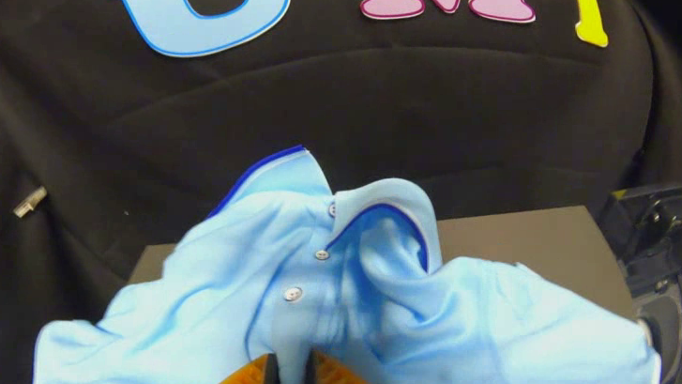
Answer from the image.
1. Would the surface at (89, 126) be more than 9.4 inches from the camera in this shot?
Yes.
2. At what distance from the camera does the surface at (199, 160) appear? [inches] Round it.
Close to 25 inches.
3. does the surface at (500, 196) sit closer to the lens than the surface at (249, 117) does
No.
4. Check whether the surface at (102, 152) lies at a greater depth than the surface at (233, 35).
Yes.
5. what depth is the surface at (385, 84) at
[inches] Round it.
Approximately 23 inches.
